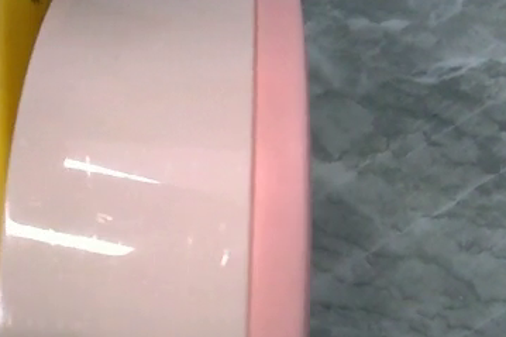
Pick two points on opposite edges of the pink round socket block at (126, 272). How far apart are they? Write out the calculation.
True size ≈ 3.2 cm
Endpoints: (1, 269), (308, 277)
Size in the image = √((308 - 1)² + (277 - 269)²) = 307 px
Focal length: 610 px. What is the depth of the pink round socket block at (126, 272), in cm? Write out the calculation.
Distance = focal length · true size / size in the image = 610 · 3.2 / 307 = 6.4 cm
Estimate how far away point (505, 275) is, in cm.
17.7
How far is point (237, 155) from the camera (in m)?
0.061
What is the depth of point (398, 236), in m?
0.184
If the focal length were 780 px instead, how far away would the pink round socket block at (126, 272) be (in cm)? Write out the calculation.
Distance = focal length · true size / size in the image = 780 · 3.2 / 307 = 8.1 cm
